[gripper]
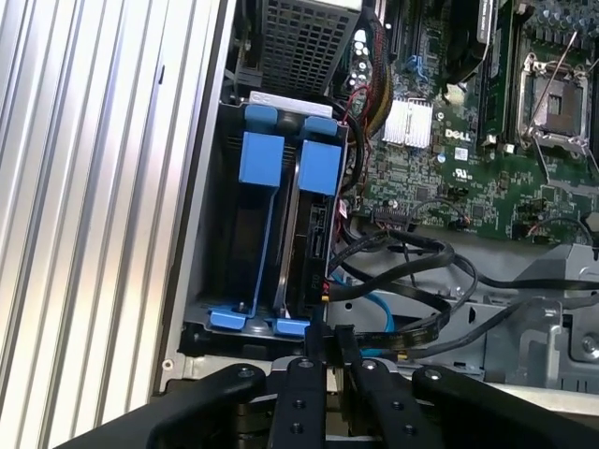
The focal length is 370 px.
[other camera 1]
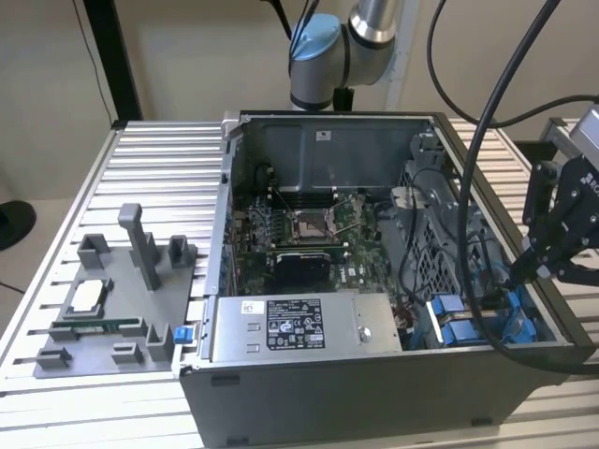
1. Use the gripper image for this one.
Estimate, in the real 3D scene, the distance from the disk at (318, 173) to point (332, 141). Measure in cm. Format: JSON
{"answer_cm": 2.0}
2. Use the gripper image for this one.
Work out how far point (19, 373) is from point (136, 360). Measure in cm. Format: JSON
{"answer_cm": 8.9}
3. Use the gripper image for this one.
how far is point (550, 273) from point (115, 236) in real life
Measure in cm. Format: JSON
{"answer_cm": 35.3}
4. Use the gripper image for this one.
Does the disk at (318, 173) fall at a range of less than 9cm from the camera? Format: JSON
{"answer": false}
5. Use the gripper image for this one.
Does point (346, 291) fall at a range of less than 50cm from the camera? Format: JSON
{"answer": true}
